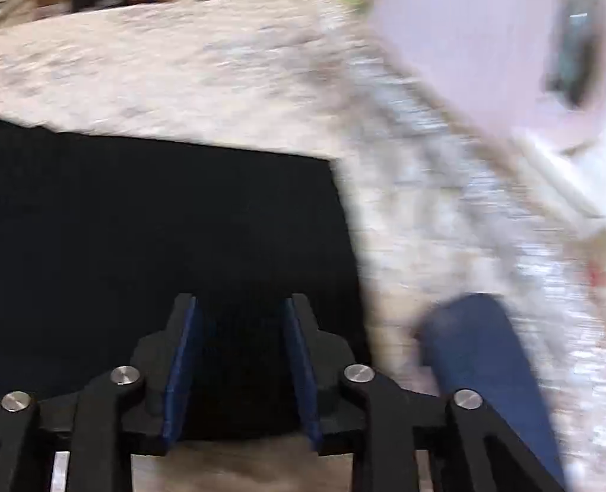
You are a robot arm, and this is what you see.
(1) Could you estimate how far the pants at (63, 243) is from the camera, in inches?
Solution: 6.2in
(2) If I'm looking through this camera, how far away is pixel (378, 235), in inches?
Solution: 8.2in
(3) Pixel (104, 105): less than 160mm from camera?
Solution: no
